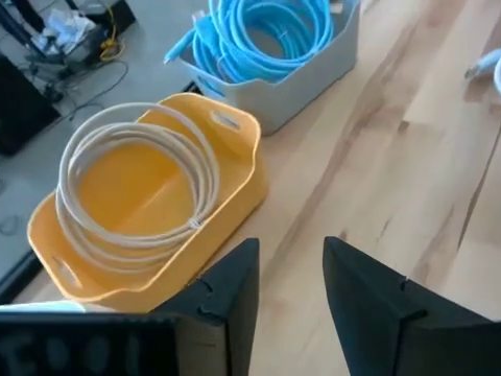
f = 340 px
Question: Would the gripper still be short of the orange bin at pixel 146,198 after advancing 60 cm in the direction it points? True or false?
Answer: False

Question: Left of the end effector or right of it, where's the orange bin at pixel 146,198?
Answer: Left

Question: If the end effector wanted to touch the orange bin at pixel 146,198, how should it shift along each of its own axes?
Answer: Left by 13.7 cm, down by 8.3 cm, forward by 26.0 cm

